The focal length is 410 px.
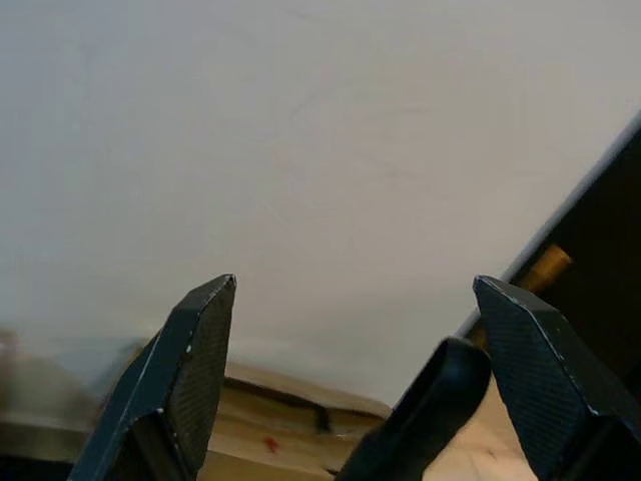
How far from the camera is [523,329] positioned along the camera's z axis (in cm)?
8.6

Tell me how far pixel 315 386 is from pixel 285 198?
0.392 meters

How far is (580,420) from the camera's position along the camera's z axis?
0.066m

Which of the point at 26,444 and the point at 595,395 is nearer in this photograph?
the point at 595,395

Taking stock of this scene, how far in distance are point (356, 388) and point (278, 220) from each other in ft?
1.300

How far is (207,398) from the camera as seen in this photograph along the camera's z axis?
0.281ft

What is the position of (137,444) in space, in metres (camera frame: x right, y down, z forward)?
(-0.029, 0.033, 0.065)

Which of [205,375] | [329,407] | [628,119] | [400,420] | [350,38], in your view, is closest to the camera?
[205,375]

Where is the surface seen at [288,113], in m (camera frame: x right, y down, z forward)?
(-0.036, -0.149, 0.489)

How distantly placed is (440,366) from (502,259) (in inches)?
24.28

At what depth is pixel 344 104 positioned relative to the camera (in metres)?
0.491

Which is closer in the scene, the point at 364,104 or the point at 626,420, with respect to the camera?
the point at 626,420

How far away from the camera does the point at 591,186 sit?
60.0 cm

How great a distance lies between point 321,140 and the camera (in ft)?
1.679

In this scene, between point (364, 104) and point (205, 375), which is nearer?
point (205, 375)

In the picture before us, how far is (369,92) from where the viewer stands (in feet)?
1.595

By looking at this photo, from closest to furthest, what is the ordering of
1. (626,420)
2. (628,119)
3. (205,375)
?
(626,420) → (205,375) → (628,119)

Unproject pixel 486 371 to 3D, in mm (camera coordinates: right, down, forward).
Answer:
(41, 33, 99)

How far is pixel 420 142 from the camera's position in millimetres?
530

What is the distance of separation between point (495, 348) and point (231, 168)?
462 mm

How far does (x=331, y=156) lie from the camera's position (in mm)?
525

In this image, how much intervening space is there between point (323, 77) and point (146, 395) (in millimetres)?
457

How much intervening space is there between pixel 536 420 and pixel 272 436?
592 millimetres
